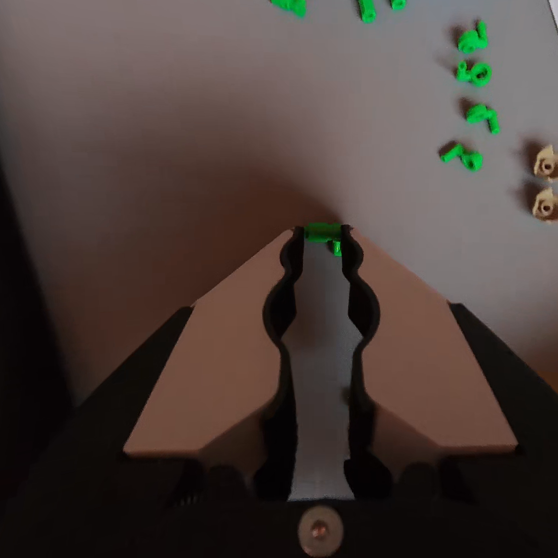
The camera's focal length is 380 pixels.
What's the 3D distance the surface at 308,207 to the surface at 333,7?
As the crow flies, the surface at 308,207 to the surface at 333,7 is 83 millimeters.
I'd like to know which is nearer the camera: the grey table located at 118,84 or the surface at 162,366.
Depth-wise, of the grey table located at 118,84 and the surface at 162,366, the nearer is the surface at 162,366.
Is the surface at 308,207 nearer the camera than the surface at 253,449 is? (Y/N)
N.
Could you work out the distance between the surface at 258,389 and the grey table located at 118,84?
The 3D distance between the surface at 258,389 and the grey table located at 118,84 comes to 142 millimeters.
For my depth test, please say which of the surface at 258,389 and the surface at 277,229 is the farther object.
When the surface at 258,389 and the surface at 277,229 are compared by camera distance, the farther is the surface at 277,229.
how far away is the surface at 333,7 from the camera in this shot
The scene depth at the surface at 333,7 is 152 millimeters.
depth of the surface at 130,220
From the lens, the surface at 130,220 is about 160 millimeters away.
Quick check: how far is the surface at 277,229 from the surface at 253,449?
From the surface at 277,229 to the surface at 253,449 it is 98 millimeters.
